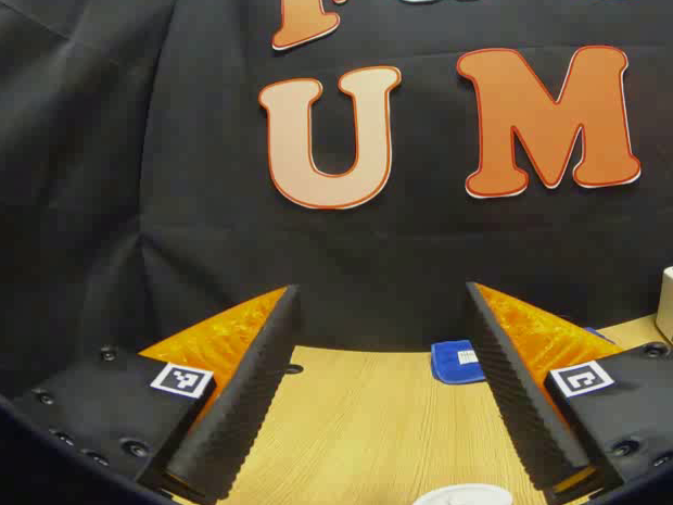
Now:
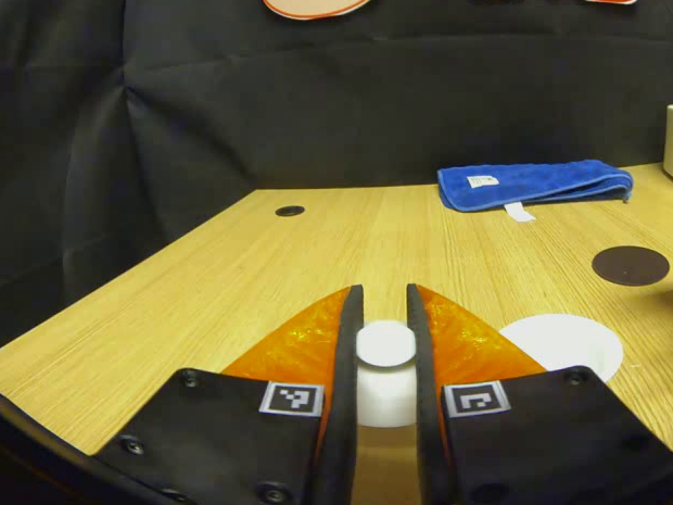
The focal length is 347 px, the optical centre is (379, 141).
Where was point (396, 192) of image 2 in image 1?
[392, 359]
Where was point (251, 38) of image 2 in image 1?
[260, 213]
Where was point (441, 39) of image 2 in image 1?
[440, 230]
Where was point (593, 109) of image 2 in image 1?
[587, 285]
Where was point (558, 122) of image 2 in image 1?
[552, 301]
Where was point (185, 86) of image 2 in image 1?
[196, 245]
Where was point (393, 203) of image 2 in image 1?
[386, 370]
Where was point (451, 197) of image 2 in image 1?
[439, 370]
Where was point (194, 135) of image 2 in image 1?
[202, 289]
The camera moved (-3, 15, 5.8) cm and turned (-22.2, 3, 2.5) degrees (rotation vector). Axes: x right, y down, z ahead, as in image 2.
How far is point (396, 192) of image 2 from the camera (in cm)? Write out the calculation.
Same point in image 1: (392, 359)
Lens distortion: too large to triangulate
Depth ~ 71.7 cm
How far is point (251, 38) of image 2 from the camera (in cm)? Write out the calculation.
Same point in image 1: (260, 213)
Lens distortion: too large to triangulate
Depth ~ 66.9 cm
